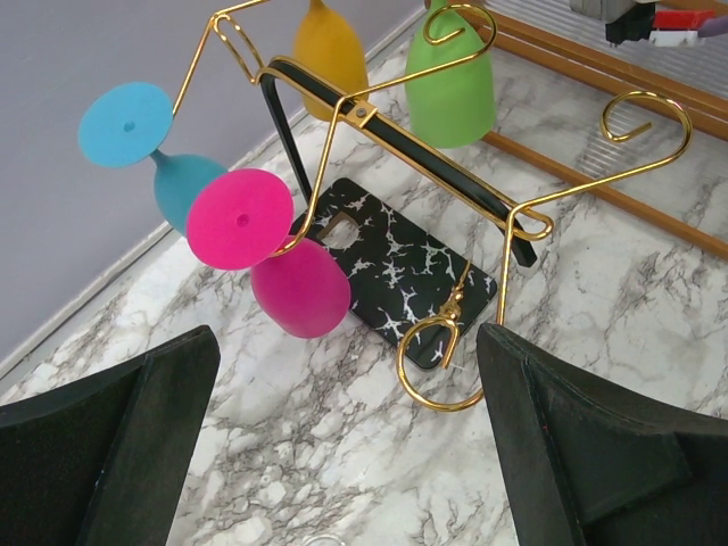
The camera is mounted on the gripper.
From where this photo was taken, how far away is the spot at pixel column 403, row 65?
Roughly 712 millimetres

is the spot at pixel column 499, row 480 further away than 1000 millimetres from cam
No

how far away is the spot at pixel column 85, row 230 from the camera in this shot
Roughly 566 millimetres

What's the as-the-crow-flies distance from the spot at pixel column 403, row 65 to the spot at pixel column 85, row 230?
Roughly 524 millimetres

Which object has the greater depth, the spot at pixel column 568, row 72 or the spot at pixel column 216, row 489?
The spot at pixel column 568, row 72

